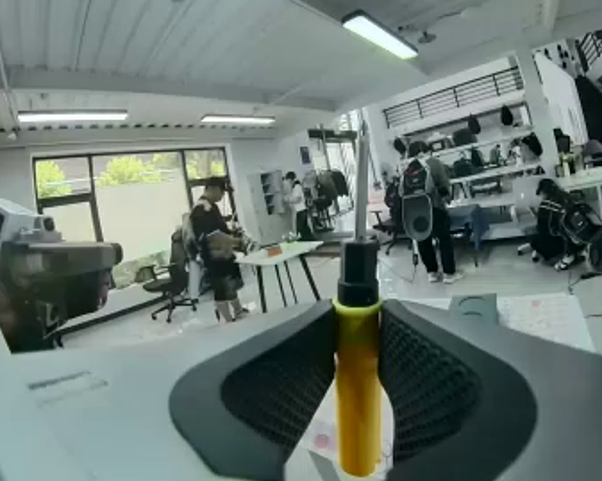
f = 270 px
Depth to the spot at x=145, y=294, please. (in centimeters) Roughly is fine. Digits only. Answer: 465
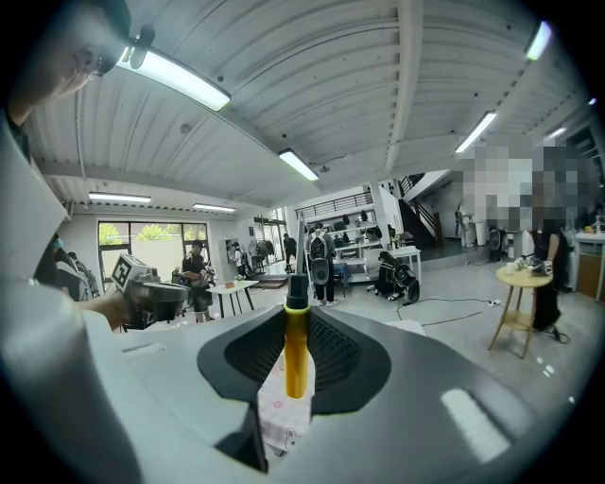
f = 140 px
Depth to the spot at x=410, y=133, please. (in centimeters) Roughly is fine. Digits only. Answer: 179
